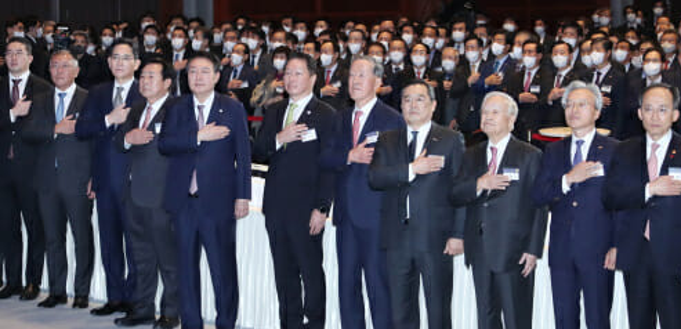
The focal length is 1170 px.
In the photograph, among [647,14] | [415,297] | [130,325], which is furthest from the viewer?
[647,14]

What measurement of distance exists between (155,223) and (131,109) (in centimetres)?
70

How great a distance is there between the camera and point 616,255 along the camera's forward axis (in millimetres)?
5253

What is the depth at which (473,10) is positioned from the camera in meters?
21.6

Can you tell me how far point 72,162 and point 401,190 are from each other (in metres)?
2.57

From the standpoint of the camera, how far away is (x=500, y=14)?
1017 inches

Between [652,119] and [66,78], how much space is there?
384cm

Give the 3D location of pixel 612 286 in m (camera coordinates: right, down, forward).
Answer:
(1.25, 0.56, 5.37)

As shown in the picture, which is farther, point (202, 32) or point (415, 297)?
point (202, 32)

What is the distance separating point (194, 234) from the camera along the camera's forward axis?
260 inches

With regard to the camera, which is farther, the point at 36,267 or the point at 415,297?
the point at 36,267

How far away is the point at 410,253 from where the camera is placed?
571cm

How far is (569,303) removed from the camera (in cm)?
536

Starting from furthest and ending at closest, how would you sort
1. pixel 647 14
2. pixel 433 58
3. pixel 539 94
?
pixel 647 14, pixel 433 58, pixel 539 94

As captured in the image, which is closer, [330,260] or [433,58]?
[330,260]

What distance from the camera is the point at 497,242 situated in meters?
5.40

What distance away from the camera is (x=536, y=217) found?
547 cm

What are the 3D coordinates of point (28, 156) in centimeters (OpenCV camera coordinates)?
(-201, -5, 762)

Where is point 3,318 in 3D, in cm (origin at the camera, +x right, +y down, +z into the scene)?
(-206, 94, 725)

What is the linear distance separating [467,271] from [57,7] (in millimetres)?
17859

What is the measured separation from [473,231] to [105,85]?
2872 millimetres

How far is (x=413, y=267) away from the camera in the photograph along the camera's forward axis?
19.0 feet

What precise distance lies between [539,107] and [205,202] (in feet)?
19.1
